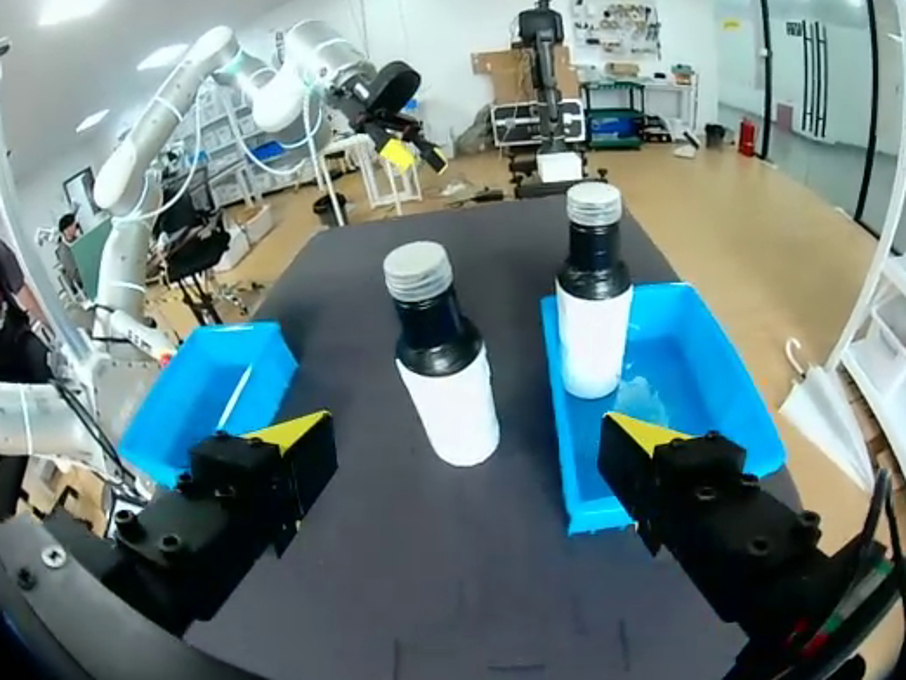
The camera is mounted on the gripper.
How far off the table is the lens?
29.9 cm
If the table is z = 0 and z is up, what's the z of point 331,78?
32.6 cm
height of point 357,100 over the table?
28.2 cm
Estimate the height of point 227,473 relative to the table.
24.3 cm
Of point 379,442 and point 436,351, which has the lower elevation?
point 379,442
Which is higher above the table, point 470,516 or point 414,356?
point 414,356
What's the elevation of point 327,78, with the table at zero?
32.8 cm
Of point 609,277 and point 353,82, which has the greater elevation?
point 353,82
